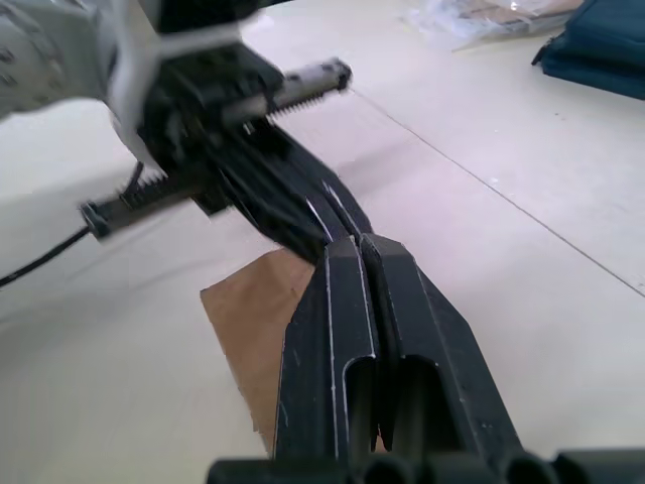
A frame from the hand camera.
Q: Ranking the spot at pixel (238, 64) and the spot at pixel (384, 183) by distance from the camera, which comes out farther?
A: spot at pixel (384, 183)
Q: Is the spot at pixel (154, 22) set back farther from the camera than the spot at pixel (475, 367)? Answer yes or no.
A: yes
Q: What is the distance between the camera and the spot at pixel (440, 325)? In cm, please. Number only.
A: 6.5
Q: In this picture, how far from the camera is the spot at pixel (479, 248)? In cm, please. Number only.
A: 24.3
